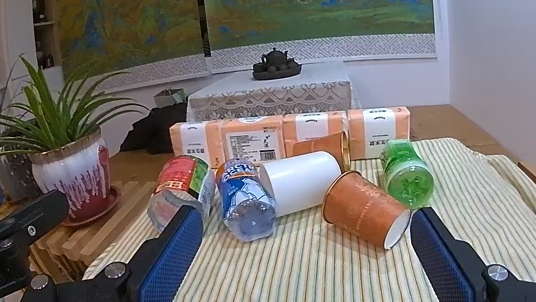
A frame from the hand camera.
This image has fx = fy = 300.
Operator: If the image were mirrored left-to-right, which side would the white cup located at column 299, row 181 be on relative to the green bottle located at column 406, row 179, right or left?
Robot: right
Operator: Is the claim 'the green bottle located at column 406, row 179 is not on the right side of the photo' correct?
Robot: no
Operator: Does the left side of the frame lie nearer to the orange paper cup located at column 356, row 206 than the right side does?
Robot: no
